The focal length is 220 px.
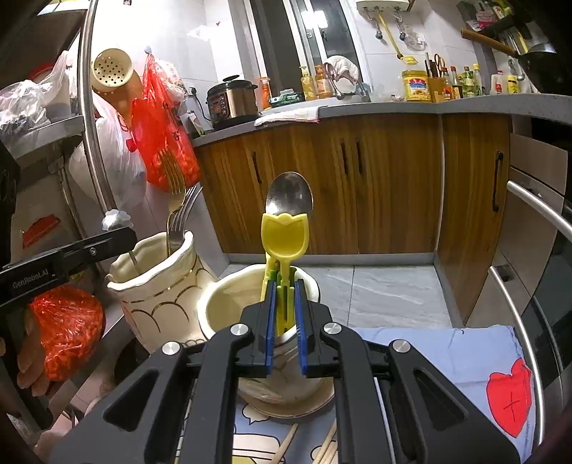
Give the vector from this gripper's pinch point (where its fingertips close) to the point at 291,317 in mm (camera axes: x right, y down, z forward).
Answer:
(3, 13, -5)

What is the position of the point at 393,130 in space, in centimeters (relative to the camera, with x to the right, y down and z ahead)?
(43.8, -41.2, 72.4)

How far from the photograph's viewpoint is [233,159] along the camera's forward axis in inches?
39.24

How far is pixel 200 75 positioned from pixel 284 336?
1.50m

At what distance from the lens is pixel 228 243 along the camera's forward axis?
4.196ft

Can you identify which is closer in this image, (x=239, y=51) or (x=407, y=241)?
(x=407, y=241)

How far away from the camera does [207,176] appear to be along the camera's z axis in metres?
1.09

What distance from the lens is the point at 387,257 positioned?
1011 mm

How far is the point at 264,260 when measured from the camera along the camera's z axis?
1.26 metres

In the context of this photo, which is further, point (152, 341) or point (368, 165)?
point (368, 165)

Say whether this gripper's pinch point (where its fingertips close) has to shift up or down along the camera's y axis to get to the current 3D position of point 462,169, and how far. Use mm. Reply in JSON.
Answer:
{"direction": "up", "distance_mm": 257}

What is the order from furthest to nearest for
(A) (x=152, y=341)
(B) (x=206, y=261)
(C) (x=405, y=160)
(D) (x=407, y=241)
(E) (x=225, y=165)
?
(B) (x=206, y=261) → (E) (x=225, y=165) → (D) (x=407, y=241) → (C) (x=405, y=160) → (A) (x=152, y=341)

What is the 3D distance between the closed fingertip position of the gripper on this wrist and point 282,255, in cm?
2.7

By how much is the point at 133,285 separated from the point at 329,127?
2.888ft

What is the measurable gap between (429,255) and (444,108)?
0.70 m

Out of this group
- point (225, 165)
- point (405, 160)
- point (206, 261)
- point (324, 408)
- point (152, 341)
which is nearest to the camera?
point (152, 341)

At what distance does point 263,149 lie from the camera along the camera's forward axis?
0.93 meters

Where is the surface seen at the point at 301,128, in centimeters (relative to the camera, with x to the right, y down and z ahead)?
(7.4, -44.0, 83.9)

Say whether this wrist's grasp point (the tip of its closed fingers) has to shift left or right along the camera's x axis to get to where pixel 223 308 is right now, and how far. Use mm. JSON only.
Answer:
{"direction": "left", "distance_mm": 45}

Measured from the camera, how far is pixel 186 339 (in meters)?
0.13

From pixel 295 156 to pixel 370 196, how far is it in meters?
0.37

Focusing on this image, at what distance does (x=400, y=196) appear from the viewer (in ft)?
2.77

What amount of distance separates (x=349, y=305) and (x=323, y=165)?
615mm

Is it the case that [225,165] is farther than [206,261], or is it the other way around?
[206,261]

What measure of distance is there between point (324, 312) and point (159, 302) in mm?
104

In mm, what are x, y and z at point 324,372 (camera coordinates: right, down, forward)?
(14, 49, 65)

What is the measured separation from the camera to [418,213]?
0.85 metres
